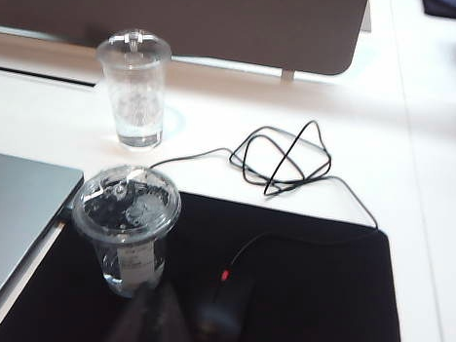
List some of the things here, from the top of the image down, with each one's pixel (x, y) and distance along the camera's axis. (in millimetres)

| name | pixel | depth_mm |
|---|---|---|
| clear plastic cup | [133, 61] | 544 |
| clear plastic cup | [127, 212] | 385 |

